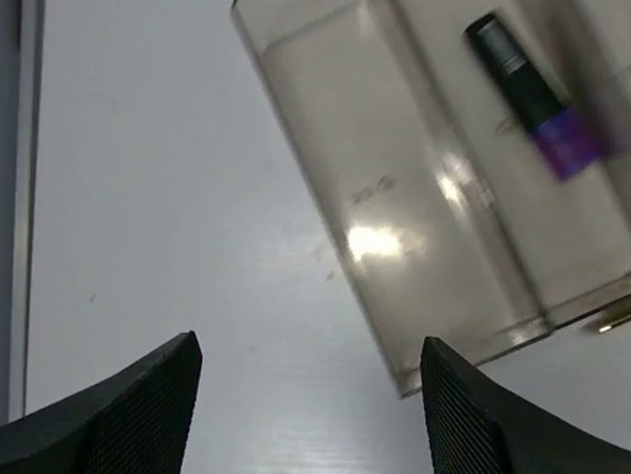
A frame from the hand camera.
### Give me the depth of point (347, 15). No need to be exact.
0.36 meters

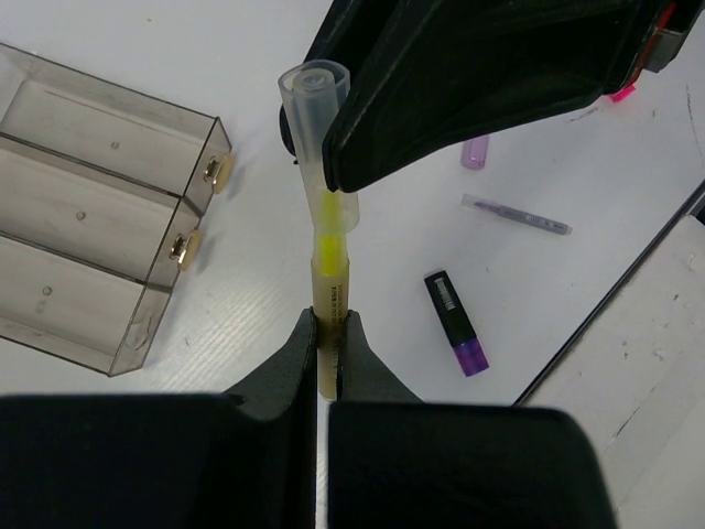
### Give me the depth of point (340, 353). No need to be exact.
0.10 meters

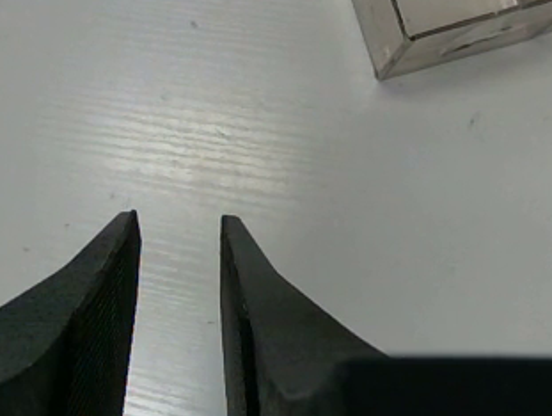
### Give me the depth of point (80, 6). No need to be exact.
0.33 meters

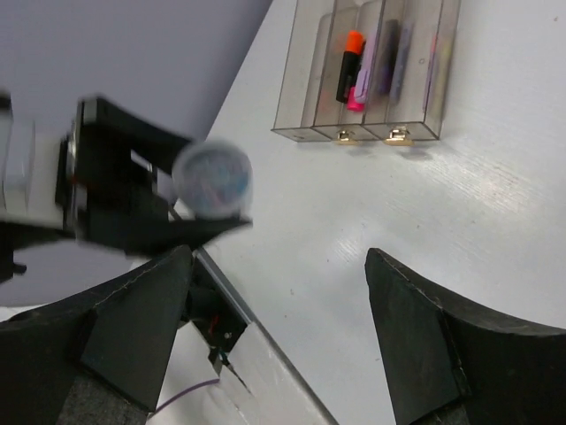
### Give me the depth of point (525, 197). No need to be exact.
0.37 meters

